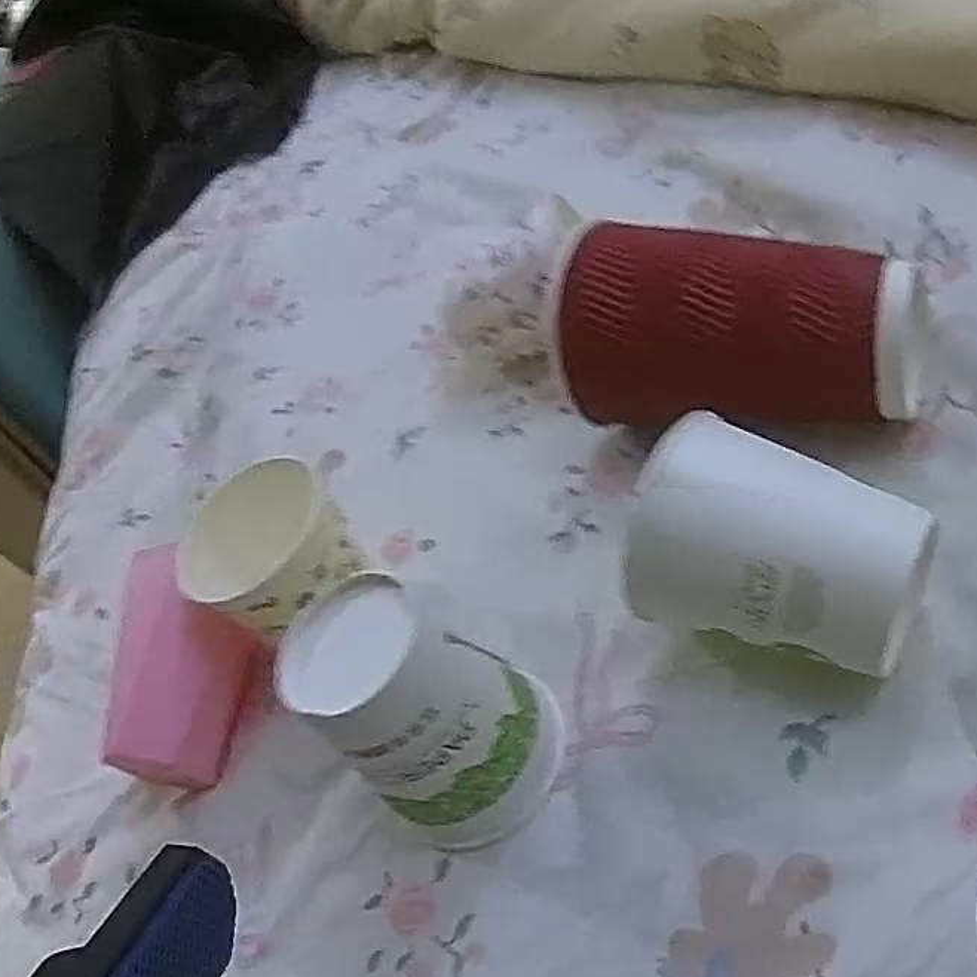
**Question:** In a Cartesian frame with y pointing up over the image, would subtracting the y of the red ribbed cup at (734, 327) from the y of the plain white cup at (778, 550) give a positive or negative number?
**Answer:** negative

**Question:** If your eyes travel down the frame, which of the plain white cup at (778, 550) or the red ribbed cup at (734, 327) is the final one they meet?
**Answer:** the plain white cup

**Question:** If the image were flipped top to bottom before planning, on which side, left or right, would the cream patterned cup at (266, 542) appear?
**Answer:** left

